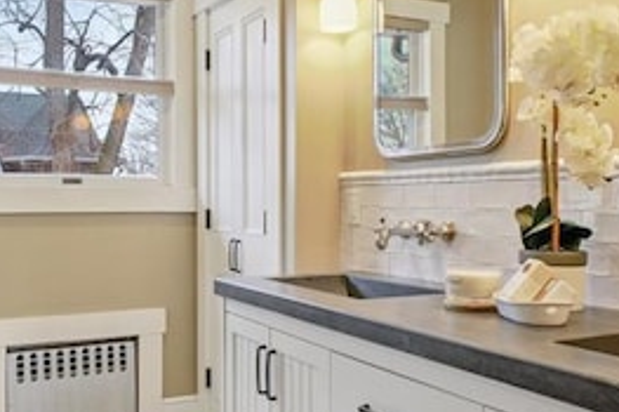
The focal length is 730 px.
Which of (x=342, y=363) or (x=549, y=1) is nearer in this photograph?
(x=342, y=363)

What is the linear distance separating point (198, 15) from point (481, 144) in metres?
1.90

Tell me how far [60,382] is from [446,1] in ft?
7.83

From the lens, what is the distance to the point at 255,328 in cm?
209

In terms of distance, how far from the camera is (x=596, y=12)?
161 cm

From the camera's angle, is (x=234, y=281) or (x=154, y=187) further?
(x=154, y=187)

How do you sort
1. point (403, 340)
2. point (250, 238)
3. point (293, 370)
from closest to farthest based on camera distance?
point (403, 340)
point (293, 370)
point (250, 238)

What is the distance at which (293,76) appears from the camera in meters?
2.83

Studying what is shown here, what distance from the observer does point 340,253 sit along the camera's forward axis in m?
2.87

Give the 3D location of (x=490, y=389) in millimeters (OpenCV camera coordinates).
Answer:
(312, 322, 1283)

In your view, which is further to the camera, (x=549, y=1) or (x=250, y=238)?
(x=250, y=238)

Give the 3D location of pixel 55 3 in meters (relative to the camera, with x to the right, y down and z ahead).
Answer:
(-1.23, -0.97, 3.47)

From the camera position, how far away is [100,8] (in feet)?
11.8

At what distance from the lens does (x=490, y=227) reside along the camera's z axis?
2.20m

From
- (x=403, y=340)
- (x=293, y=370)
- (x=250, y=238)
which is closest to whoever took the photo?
(x=403, y=340)

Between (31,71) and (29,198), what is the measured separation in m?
0.60

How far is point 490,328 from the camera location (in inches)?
58.2

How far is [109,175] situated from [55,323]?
768mm

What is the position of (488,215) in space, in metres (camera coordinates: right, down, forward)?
(0.52, 0.03, 2.21)

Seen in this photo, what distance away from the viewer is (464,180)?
7.53 feet

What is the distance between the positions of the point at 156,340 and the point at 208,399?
390 mm

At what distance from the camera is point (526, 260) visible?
1.71m

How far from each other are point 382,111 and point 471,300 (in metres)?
1.11
